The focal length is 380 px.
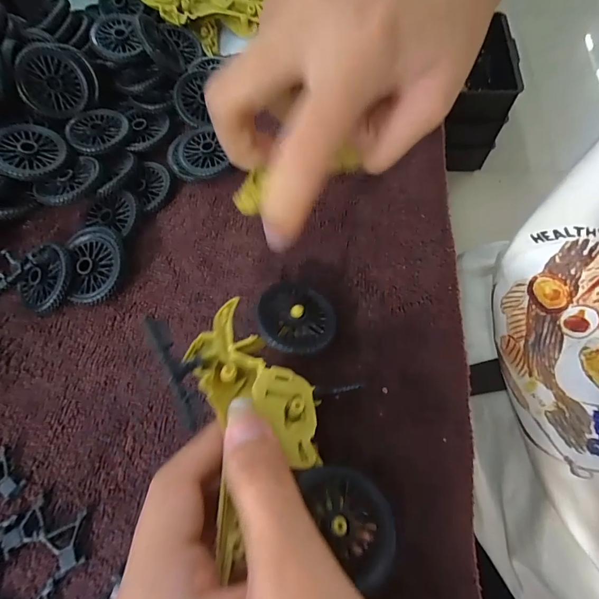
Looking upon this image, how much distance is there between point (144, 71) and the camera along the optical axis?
246 millimetres

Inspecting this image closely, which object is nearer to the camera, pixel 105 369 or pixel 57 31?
pixel 105 369

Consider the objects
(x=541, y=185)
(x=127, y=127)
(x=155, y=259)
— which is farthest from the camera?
(x=541, y=185)

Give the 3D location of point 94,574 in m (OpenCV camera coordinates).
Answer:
(-0.082, 0.110, 0.150)

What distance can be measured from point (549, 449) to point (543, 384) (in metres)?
0.04

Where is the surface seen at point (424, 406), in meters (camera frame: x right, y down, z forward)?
(0.057, 0.049, 0.171)

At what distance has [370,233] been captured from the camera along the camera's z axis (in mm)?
206

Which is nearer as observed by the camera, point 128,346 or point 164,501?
point 164,501

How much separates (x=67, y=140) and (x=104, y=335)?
0.404ft

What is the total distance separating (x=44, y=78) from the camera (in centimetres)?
22.4

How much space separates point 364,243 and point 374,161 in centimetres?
5.1

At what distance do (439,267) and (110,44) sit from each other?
0.25 meters

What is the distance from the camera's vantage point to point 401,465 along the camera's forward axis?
16.0 cm

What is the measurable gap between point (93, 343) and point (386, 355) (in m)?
0.15

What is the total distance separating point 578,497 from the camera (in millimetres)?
228

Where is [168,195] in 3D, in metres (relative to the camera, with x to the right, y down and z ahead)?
(-0.078, -0.063, 0.226)

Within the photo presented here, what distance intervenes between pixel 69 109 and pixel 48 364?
6.26 inches

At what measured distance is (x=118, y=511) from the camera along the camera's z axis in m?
0.16

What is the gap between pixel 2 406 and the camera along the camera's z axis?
0.18 meters

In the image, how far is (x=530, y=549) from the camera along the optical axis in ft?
0.81

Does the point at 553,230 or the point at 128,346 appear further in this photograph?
the point at 553,230

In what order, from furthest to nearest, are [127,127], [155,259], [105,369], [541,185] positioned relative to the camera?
1. [541,185]
2. [127,127]
3. [155,259]
4. [105,369]

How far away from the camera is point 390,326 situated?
185 mm
